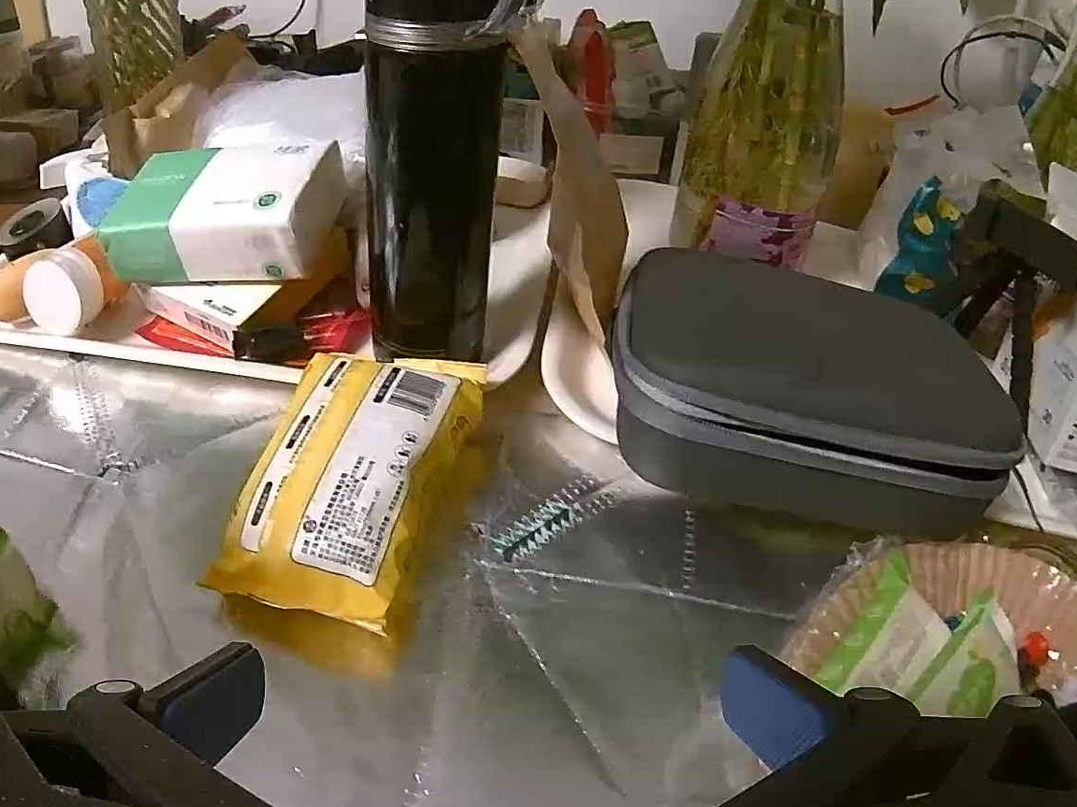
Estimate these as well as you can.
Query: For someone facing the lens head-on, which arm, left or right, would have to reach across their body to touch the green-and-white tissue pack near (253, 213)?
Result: Left.
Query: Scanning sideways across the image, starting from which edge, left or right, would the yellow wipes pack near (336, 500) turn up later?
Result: Right.
